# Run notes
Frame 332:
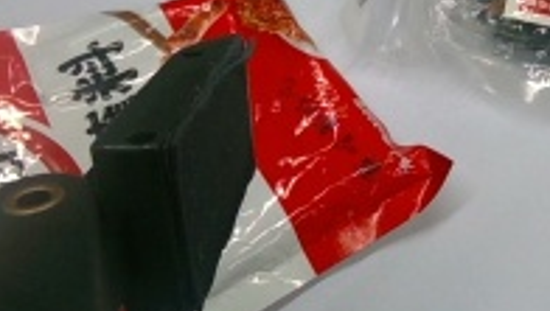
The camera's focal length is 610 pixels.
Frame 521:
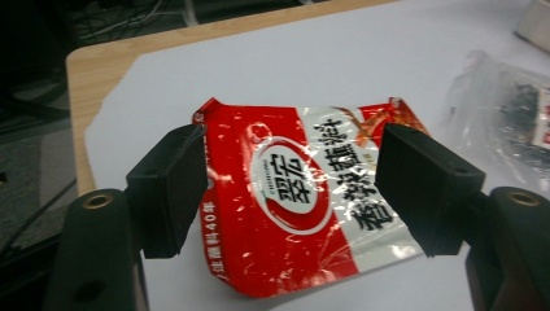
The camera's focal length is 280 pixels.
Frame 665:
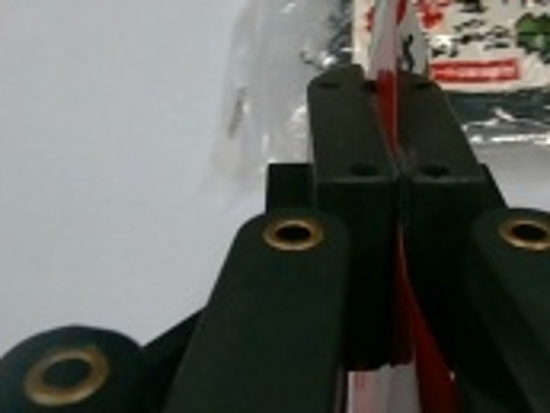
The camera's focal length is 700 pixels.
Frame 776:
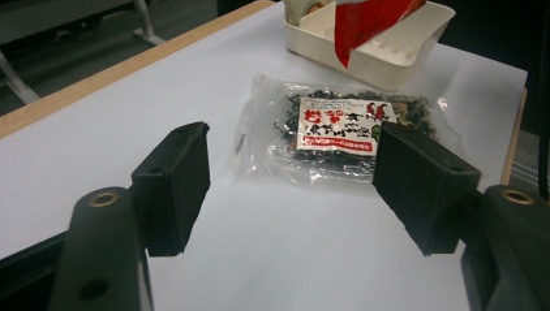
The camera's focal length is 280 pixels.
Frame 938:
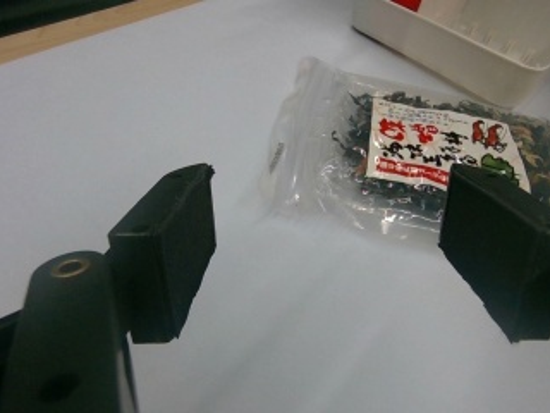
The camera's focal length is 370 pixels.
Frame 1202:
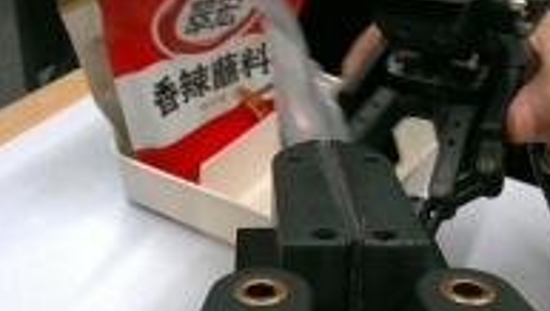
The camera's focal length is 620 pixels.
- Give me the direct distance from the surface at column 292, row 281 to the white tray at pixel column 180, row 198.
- around 38.6cm
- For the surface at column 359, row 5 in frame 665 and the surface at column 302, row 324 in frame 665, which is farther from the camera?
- the surface at column 359, row 5 in frame 665
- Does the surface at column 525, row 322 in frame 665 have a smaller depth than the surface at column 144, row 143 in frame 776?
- yes
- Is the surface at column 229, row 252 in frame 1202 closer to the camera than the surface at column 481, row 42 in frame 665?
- no
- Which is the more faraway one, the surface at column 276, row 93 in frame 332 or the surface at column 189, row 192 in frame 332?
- the surface at column 276, row 93 in frame 332
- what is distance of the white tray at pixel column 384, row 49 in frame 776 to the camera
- around 50.9cm
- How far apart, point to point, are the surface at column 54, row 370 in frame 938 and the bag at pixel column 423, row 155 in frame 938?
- around 27.2cm
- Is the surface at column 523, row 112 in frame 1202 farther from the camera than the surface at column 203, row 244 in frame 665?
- no
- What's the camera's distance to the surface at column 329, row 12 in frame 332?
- around 29.5cm
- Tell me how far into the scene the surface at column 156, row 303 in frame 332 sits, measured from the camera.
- around 8.5cm
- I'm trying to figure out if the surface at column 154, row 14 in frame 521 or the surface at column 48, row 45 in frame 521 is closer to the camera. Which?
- the surface at column 48, row 45 in frame 521
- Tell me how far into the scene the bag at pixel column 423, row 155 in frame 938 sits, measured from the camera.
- around 27.6cm
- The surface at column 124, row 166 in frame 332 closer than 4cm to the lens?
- no
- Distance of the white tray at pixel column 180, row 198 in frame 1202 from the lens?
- around 45.8cm
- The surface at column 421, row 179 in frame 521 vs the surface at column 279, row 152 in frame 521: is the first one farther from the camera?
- no
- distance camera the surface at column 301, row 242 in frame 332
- around 21.9cm
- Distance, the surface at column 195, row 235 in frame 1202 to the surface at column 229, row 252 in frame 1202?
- around 3.3cm
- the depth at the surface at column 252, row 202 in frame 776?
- around 29.3cm
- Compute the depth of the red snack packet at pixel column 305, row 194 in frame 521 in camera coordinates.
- around 22.2cm
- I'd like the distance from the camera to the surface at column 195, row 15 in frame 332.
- around 27.1cm
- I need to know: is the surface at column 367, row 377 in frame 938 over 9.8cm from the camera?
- yes
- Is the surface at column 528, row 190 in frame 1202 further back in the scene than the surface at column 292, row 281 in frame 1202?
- yes
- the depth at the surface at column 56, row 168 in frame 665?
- around 40.0cm
